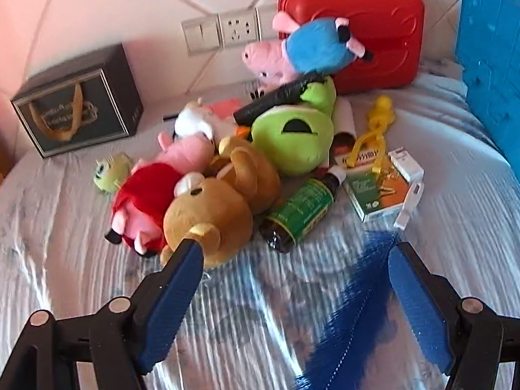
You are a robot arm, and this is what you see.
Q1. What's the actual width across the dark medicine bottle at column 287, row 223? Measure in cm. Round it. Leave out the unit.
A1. 5

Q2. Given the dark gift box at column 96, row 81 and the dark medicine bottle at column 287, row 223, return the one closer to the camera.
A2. dark medicine bottle

